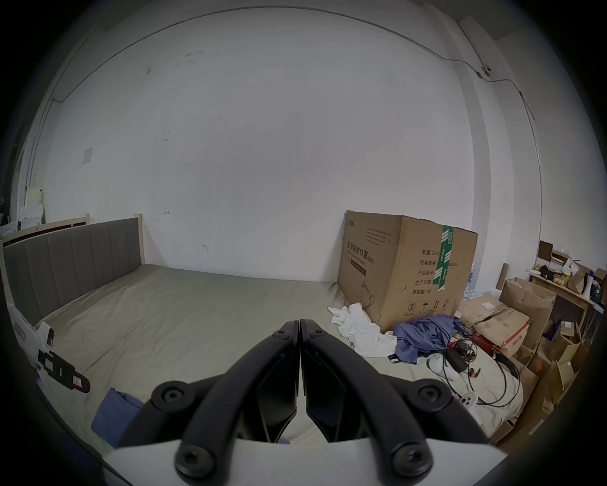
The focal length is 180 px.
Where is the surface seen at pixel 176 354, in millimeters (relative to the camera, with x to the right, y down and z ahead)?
(-402, 350, 402)

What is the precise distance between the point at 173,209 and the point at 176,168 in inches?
11.41

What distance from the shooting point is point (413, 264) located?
0.59m

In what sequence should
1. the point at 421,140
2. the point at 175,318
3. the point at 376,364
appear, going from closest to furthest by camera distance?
the point at 376,364
the point at 175,318
the point at 421,140

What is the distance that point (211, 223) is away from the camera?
1078mm

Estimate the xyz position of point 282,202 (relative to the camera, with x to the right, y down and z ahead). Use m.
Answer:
(-0.132, -0.254, 1.101)

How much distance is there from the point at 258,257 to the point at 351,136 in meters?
1.03

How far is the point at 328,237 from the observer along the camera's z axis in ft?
3.85

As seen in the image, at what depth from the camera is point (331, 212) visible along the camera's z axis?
1.14m

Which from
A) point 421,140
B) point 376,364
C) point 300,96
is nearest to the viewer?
point 376,364

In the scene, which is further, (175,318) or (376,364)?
(175,318)

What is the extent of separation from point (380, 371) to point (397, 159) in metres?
1.29

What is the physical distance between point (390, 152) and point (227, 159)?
111.9 centimetres

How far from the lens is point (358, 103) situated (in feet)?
3.29

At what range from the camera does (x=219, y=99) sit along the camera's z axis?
0.91 meters

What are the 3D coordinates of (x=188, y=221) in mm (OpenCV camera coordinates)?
(-780, -149, 1056)

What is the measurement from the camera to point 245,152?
1.01m

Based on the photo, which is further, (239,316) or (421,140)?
(421,140)

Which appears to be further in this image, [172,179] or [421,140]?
[421,140]

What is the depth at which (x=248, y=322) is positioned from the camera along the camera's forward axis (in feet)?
2.19

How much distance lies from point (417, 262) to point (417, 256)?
0.03 m

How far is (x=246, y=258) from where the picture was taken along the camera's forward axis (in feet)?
3.75

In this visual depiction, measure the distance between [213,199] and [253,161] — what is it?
35.5cm
